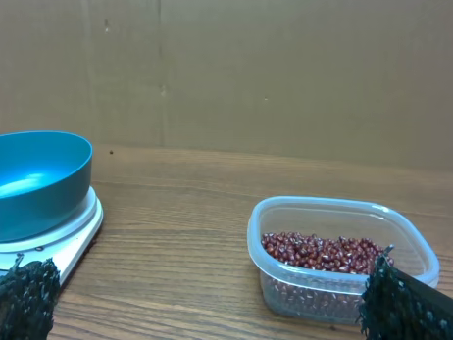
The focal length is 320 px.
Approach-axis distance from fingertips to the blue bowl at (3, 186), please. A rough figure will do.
Moving straight along its axis, the tool tip reaches the level of the blue bowl at (3, 186) after 27 centimeters.
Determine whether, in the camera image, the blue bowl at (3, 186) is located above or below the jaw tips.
The blue bowl at (3, 186) appears above the jaw tips in the camera image.
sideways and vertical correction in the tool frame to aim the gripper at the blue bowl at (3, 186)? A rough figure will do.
The alignment correction needed for the blue bowl at (3, 186) in the gripper's own frame is 27 centimeters to the left and 12 centimeters down.
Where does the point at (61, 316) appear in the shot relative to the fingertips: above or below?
In the shot, the point at (61, 316) is below the fingertips.
